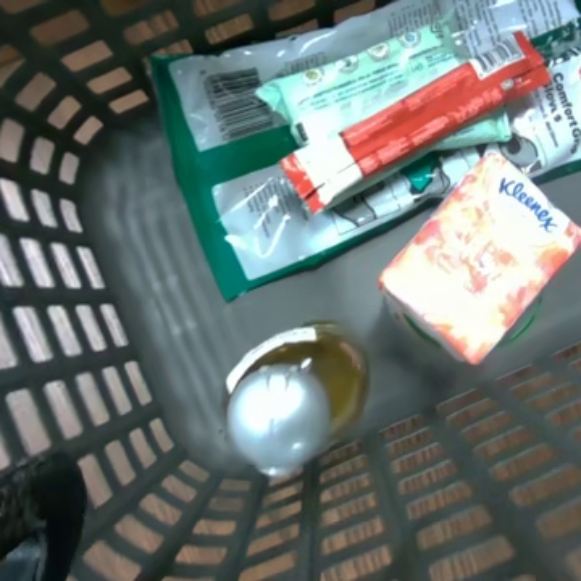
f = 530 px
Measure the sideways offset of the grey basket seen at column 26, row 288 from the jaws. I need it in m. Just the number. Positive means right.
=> -0.147
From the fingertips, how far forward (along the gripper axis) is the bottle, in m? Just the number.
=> 0.055
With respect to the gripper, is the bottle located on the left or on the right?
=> left
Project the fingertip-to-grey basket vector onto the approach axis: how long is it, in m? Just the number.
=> 0.138
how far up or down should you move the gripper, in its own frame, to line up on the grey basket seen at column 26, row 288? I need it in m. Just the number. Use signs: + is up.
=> -0.029
